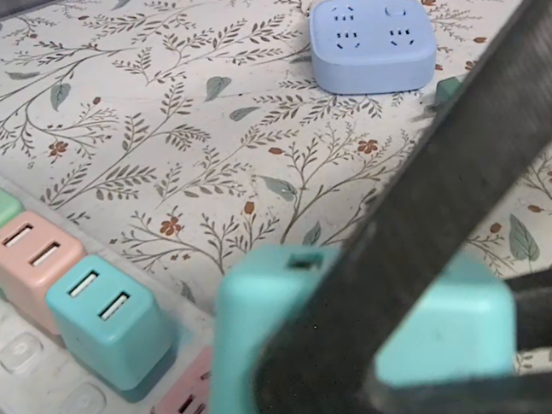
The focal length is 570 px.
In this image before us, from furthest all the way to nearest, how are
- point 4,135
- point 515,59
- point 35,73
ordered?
1. point 35,73
2. point 4,135
3. point 515,59

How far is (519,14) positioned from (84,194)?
36.7 centimetres

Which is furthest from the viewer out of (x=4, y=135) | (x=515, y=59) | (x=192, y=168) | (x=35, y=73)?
(x=35, y=73)

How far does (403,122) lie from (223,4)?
228 millimetres

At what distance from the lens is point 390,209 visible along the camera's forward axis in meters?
0.062

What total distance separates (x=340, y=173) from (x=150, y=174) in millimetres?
126

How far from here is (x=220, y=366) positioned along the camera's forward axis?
0.078 m

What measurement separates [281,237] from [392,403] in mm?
282

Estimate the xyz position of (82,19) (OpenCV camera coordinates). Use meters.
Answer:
(-0.172, -0.162, 0.534)

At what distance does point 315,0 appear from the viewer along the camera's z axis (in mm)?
513

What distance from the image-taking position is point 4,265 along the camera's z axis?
26.0cm

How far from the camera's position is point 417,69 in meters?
0.415

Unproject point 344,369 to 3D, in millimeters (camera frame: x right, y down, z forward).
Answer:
(8, 17, 69)

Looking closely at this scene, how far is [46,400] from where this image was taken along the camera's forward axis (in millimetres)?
270

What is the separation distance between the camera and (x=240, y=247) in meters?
0.350

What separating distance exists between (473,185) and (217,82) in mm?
416

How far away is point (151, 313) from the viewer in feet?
0.799

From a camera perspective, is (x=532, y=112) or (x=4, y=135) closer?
(x=532, y=112)

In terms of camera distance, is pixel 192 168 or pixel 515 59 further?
pixel 192 168

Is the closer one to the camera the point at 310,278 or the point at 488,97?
the point at 488,97

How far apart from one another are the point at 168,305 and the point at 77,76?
0.832ft

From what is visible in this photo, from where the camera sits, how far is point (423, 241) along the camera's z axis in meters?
0.062

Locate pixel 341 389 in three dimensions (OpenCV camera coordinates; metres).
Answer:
(0.008, 0.019, 0.070)
